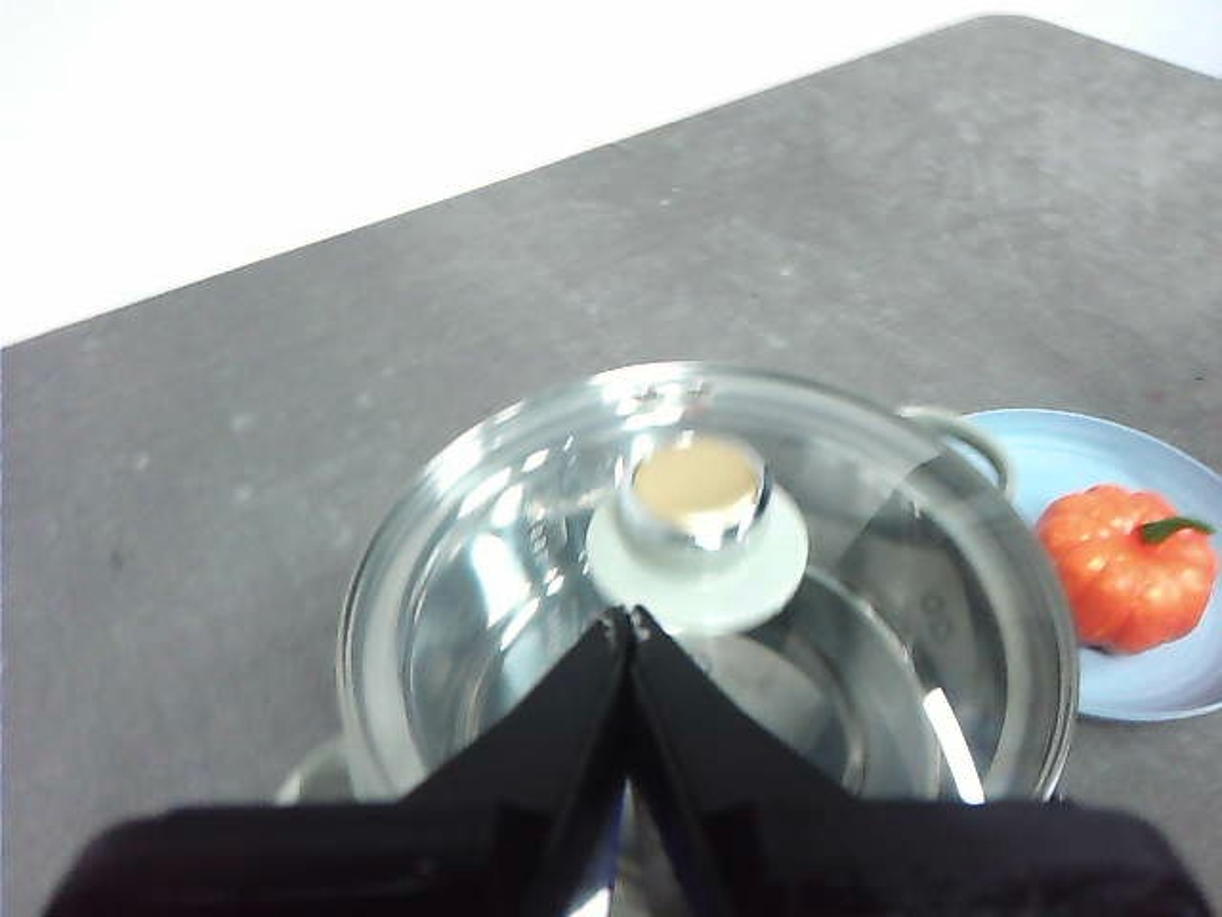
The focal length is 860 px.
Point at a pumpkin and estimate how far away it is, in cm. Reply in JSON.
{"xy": [1127, 566], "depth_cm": 39.5}
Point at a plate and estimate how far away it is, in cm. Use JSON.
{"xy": [1070, 447], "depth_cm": 52.0}
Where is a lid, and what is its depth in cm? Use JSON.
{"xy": [497, 574], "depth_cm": 35.8}
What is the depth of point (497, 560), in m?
0.358
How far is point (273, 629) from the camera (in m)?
0.470
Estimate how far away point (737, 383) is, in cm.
37.8
